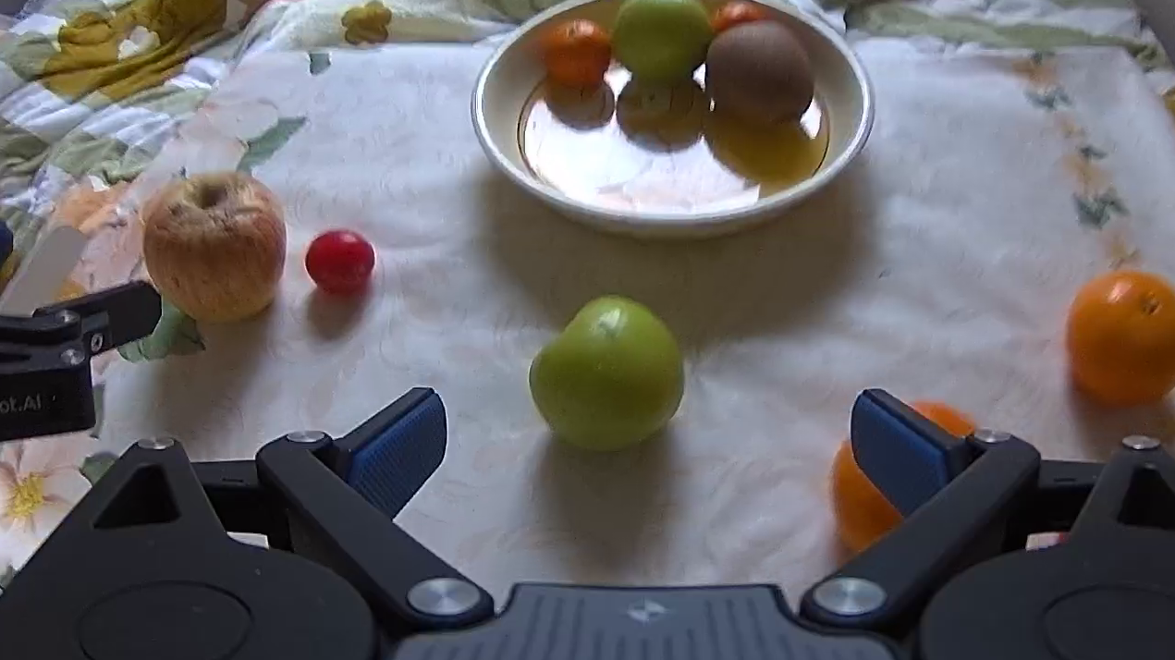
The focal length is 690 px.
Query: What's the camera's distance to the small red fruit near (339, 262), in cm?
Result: Estimated at 27.3cm.
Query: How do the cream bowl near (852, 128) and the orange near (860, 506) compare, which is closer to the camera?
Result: The orange.
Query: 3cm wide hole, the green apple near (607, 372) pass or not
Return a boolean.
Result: False
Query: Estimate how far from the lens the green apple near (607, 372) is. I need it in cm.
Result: About 21.1cm from the camera.
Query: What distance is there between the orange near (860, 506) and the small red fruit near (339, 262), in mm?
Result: It comes to 223mm.
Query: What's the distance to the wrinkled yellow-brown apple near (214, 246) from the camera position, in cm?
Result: I'd estimate 24.0cm.
